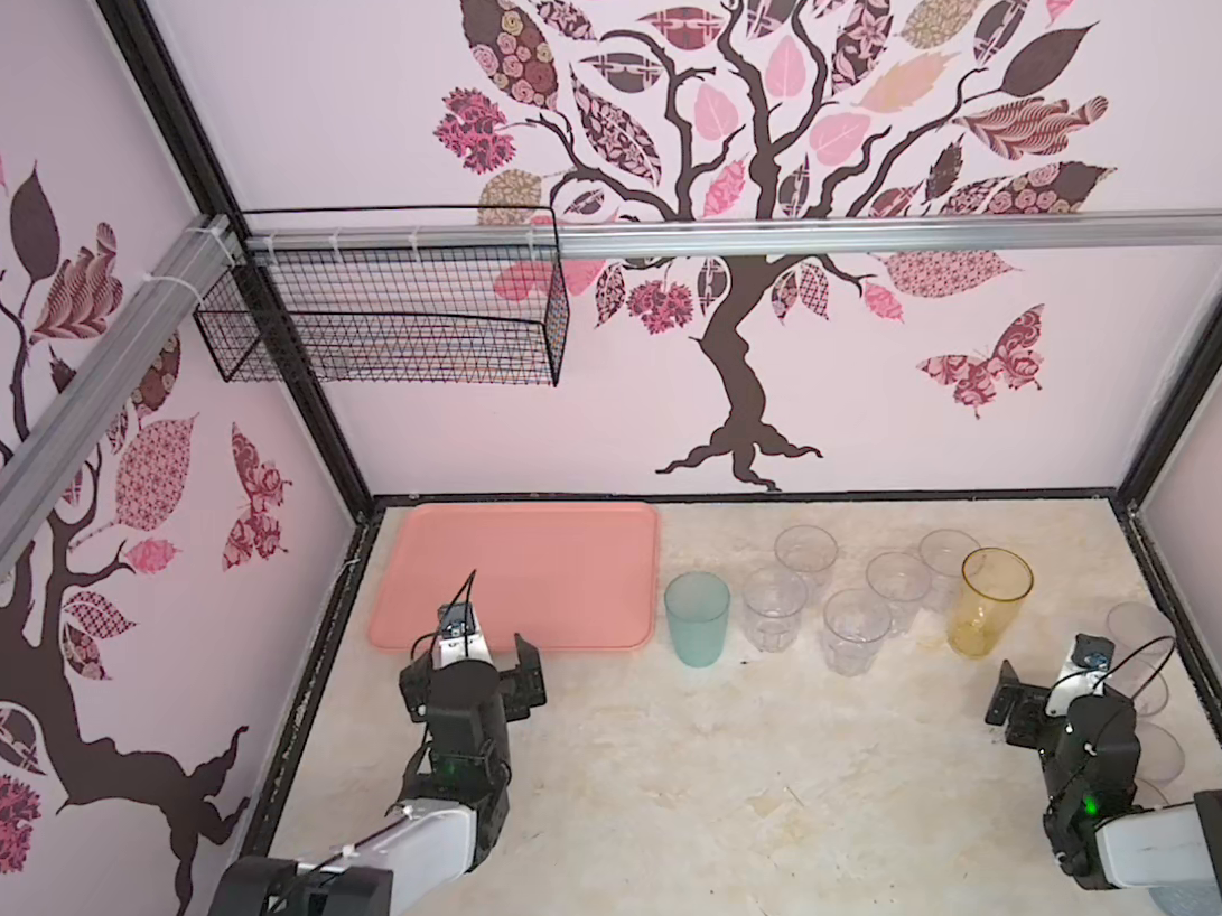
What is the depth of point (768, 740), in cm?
98.1
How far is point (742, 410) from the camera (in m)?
1.171
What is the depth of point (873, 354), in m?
1.106
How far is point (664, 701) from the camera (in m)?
1.013
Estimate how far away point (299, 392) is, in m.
1.067
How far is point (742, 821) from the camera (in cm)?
91.9
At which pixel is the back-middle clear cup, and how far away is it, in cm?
(901, 579), 108.3 cm
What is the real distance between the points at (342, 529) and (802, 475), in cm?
70.8
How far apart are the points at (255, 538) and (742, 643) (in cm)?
62.0
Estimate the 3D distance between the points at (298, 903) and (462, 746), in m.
0.213
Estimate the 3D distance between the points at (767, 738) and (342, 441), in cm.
73.1
